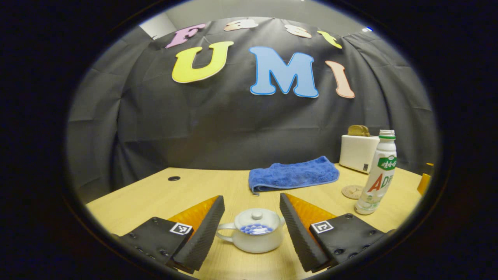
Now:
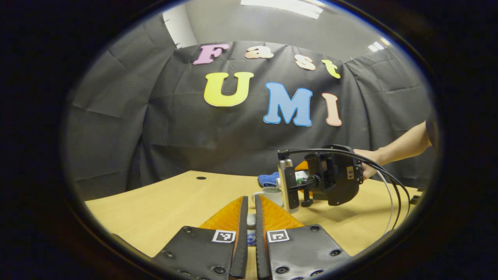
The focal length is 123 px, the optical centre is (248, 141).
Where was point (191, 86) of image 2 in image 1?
[160, 68]
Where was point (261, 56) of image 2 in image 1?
[243, 27]
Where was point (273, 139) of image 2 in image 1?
[268, 116]
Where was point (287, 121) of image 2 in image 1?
[285, 91]
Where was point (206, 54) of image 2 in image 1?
[179, 36]
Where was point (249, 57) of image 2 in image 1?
[229, 30]
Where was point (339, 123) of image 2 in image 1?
[352, 94]
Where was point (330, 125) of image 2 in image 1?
[341, 96]
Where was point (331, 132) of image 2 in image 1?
[344, 106]
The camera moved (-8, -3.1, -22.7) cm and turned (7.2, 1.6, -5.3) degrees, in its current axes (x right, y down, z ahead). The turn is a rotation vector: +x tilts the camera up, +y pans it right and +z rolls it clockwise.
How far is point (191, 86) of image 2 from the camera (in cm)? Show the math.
Same point in image 1: (160, 68)
Lens distortion: too large to triangulate
Depth by eye ≈ 73.0 cm
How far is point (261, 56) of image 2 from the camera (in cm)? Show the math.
Same point in image 1: (243, 27)
Lens distortion: too large to triangulate
Depth by eye ≈ 81.2 cm
